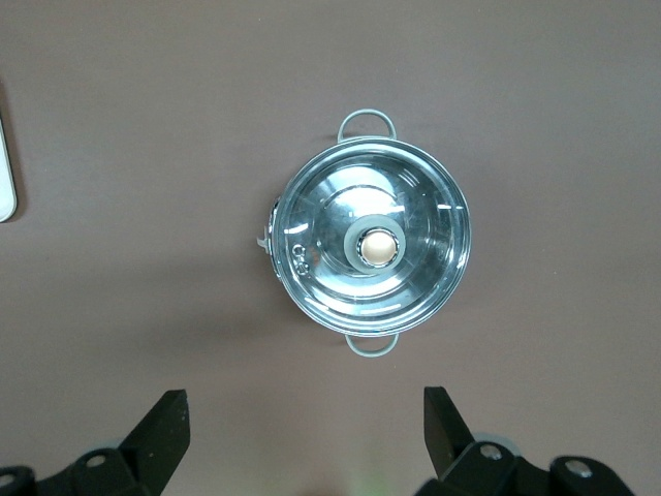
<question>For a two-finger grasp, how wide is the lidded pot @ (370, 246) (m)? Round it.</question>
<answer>Maybe 0.25 meters.</answer>
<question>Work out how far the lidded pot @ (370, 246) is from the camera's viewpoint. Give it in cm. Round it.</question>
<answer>Approximately 43 centimeters.</answer>
